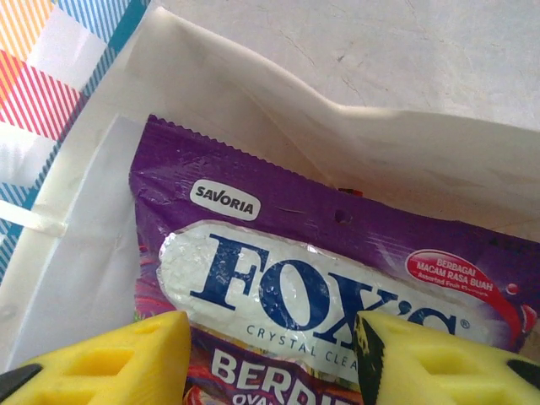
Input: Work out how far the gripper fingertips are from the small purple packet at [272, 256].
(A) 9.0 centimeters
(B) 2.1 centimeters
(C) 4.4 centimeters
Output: (B)
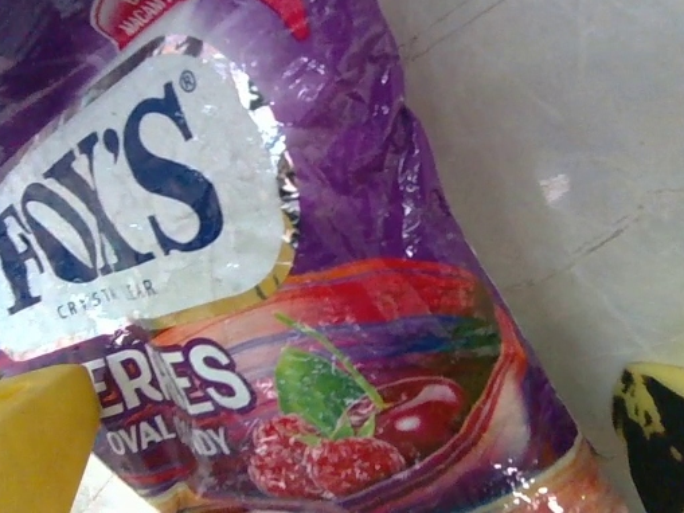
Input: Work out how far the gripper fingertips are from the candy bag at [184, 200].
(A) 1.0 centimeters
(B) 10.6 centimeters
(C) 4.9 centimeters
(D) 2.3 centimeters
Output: (C)
